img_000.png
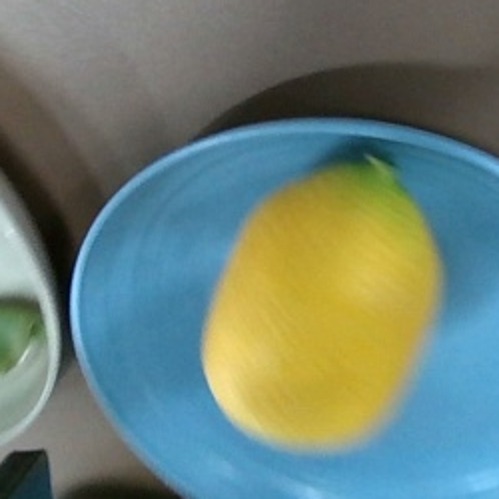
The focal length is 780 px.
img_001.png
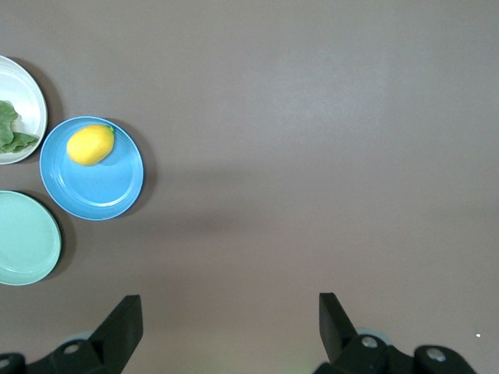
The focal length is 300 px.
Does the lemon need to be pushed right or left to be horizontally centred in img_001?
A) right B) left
A) right
